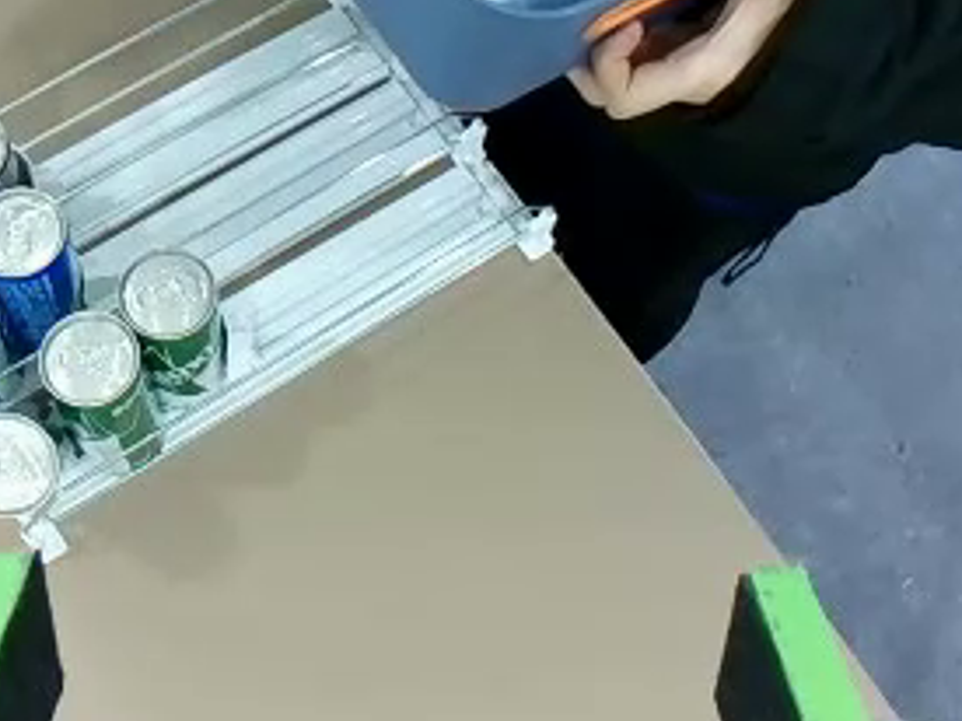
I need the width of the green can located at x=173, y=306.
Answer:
4.5 centimeters
